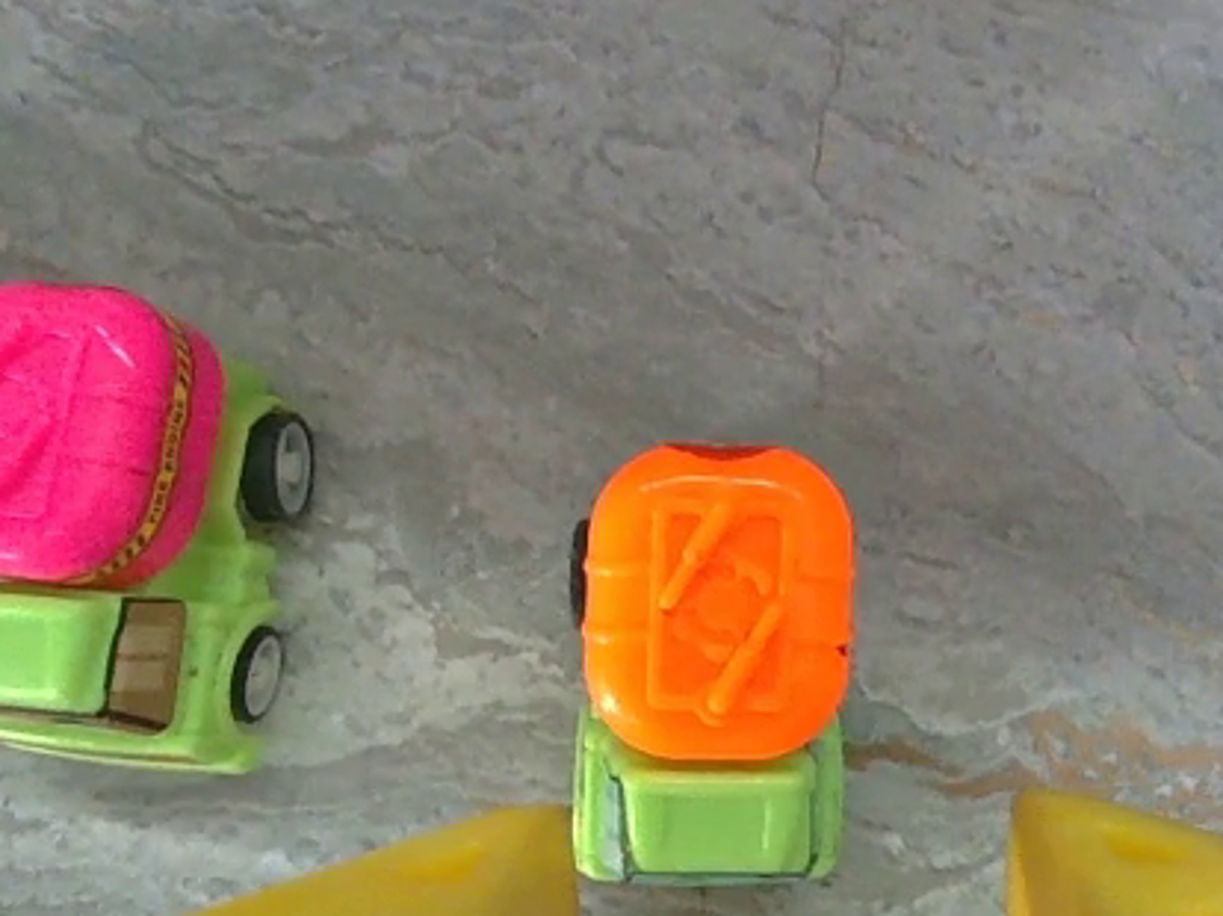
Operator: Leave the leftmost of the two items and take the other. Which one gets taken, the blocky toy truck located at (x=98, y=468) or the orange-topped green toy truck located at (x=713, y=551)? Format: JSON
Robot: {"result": "the orange-topped green toy truck"}
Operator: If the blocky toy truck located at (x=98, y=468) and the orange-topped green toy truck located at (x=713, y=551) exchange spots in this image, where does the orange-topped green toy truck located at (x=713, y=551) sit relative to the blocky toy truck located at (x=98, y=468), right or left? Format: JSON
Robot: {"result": "left"}
